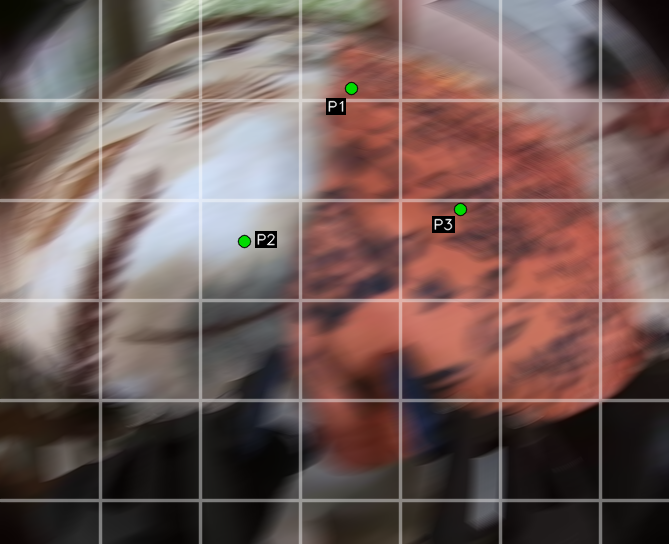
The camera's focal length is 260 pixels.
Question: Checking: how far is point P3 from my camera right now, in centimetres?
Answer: around 15.3 centimetres

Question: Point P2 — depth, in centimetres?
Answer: around 12.7 centimetres

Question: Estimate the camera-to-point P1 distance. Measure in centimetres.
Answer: around 17.6 centimetres

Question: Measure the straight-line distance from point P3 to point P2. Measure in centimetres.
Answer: around 13.8 centimetres

